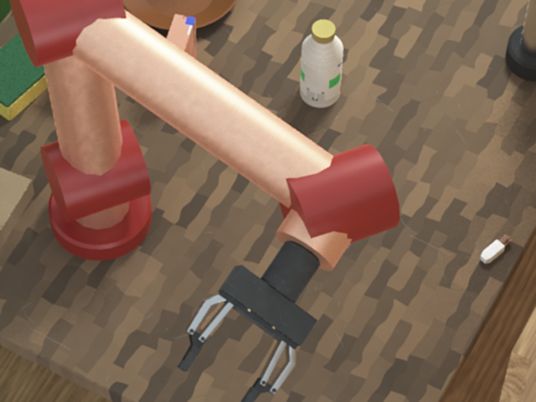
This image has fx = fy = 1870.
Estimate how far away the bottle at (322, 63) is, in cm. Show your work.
True size ≈ 5.3 cm
Edge pixels: (301, 62), (342, 64)
Size in pixels = √((342 - 301)² + (64 - 62)²) = 41 px
Depth = focal length · true size / size in pixels = 1870 · 5.3 / 41 = 241.7 cm
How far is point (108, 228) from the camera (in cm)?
235.2
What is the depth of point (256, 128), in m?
2.067
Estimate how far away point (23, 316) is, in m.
2.321
